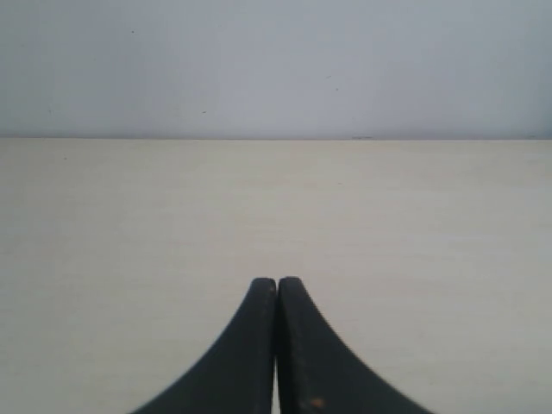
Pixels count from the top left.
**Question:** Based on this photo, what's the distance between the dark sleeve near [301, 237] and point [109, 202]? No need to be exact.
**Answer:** Not in this picture

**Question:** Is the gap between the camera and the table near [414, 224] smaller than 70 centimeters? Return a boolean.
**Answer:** True

